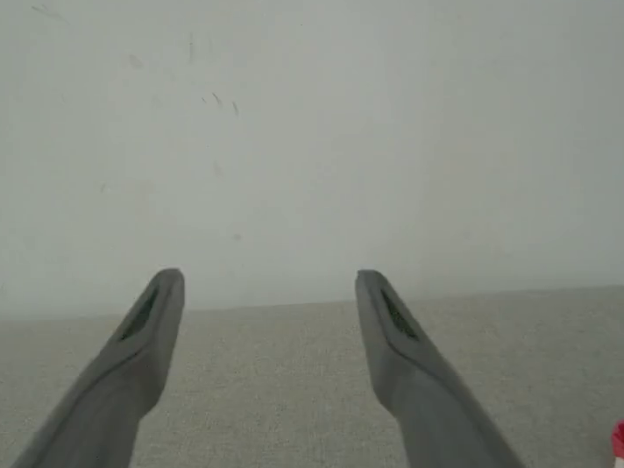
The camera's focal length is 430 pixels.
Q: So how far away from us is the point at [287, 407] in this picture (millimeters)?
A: Estimated at 305 millimeters.
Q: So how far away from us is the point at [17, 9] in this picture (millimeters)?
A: Estimated at 416 millimeters.
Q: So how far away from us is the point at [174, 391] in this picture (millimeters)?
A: Estimated at 328 millimeters.
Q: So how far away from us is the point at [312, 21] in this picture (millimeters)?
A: Estimated at 423 millimeters.
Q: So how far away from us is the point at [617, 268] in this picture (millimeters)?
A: Estimated at 539 millimeters.
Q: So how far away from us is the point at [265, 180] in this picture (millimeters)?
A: Estimated at 502 millimeters.
